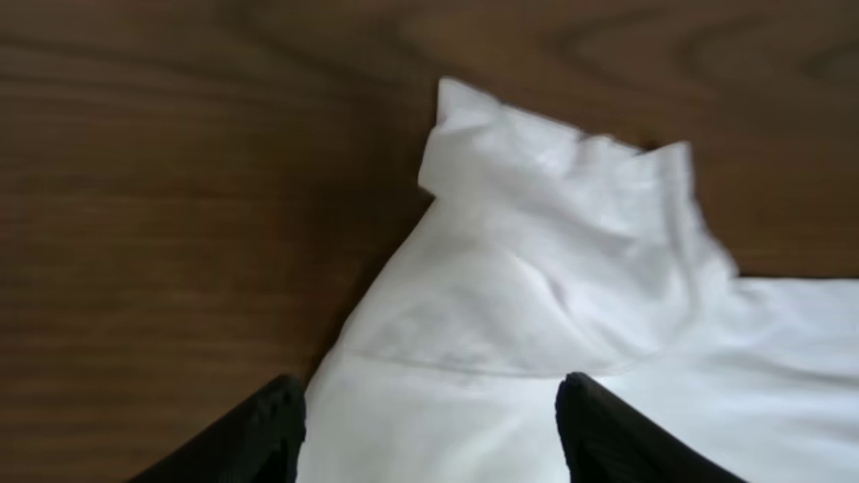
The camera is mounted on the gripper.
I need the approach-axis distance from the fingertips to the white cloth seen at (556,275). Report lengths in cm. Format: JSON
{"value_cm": 13.4}
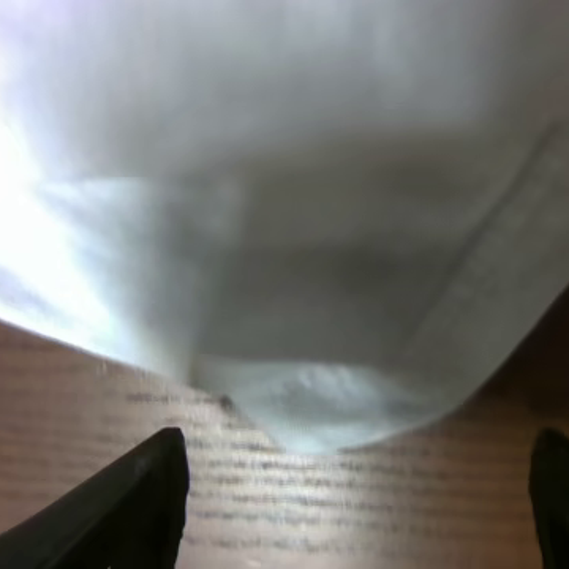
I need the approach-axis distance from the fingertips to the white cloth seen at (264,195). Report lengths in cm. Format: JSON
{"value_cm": 2.5}
